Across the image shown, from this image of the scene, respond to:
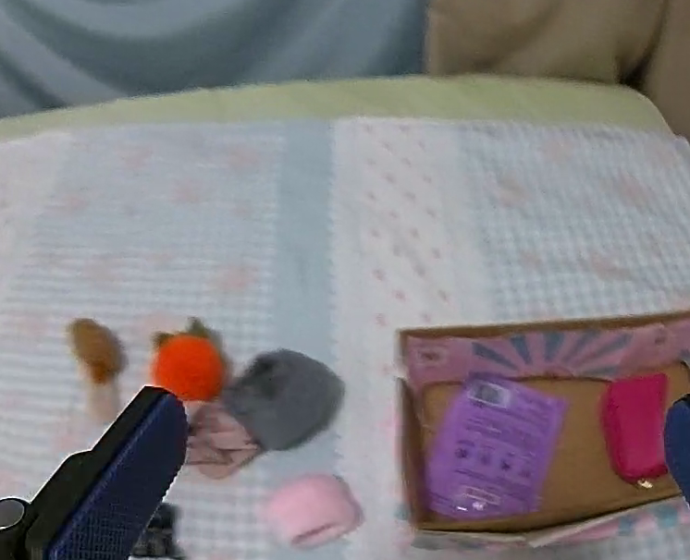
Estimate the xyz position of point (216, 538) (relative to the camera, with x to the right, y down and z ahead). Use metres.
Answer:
(-0.125, 0.237, 0.476)

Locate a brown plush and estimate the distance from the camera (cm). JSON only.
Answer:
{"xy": [95, 350], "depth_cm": 57.7}

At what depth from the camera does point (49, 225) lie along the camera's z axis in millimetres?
744

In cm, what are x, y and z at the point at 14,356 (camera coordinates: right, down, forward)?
(-41.3, 9.5, 61.0)

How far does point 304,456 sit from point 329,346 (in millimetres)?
127

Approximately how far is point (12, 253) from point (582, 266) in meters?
0.773

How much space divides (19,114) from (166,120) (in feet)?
1.465

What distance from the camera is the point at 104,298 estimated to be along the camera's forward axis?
2.161 feet

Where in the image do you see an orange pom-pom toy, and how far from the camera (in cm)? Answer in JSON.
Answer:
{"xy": [187, 363], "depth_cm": 51.9}

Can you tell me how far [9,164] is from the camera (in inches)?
33.17

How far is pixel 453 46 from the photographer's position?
81.6 centimetres

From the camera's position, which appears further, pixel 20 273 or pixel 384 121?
pixel 384 121

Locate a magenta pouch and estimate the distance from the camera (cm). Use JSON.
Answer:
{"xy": [633, 426], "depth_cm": 45.6}

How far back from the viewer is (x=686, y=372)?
18.99 inches

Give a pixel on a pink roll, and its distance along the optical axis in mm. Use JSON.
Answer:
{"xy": [312, 506], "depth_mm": 490}

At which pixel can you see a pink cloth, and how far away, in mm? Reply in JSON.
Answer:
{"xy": [218, 449], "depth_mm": 493}

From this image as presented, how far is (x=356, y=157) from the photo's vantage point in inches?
31.07

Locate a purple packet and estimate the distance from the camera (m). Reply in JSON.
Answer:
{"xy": [502, 442], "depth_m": 0.490}

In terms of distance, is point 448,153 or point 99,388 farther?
point 448,153

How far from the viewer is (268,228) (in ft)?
2.342

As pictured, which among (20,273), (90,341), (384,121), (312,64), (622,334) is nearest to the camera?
(622,334)

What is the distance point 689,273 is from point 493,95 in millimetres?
437

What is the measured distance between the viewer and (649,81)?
0.802 metres
